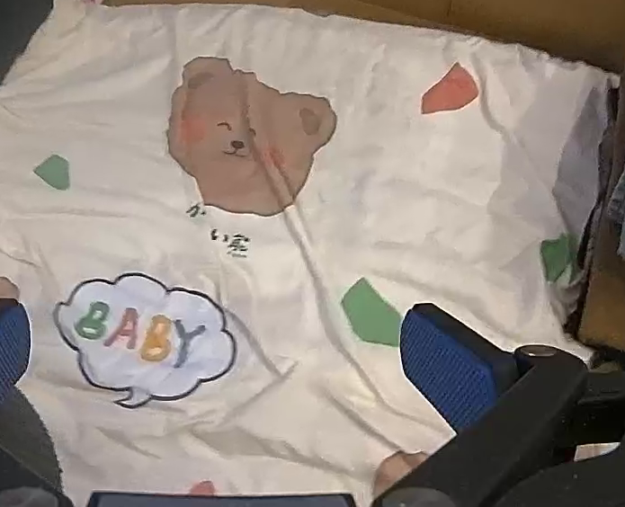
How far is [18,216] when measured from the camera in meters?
0.70

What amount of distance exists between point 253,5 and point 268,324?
17.09 inches

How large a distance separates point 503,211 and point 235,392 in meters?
0.31

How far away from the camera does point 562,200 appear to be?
2.141 feet

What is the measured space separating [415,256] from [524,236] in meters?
0.11

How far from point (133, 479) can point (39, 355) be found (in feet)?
0.52

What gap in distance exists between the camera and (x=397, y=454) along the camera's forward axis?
1.832 ft

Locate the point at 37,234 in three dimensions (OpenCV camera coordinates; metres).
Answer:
(-0.292, -0.016, 0.691)

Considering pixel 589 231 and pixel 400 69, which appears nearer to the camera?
pixel 589 231

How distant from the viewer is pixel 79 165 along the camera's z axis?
731mm

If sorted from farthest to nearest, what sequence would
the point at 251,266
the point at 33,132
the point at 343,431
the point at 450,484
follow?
the point at 33,132, the point at 251,266, the point at 343,431, the point at 450,484

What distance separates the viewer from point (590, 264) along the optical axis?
0.58m

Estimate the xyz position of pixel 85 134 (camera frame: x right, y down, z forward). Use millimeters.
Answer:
(-261, -135, 752)

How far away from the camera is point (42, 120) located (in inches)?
30.07

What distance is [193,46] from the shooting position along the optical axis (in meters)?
0.80

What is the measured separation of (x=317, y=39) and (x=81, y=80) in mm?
297

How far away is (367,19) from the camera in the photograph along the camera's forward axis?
2.660 ft

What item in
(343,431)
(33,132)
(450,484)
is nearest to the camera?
(450,484)

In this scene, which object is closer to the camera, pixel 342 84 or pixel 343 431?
pixel 343 431

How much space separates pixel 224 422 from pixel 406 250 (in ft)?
0.77

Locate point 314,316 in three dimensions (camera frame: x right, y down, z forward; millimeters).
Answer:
(2, 58, 629)

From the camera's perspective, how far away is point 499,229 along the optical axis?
65.6cm

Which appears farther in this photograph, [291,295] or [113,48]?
[113,48]
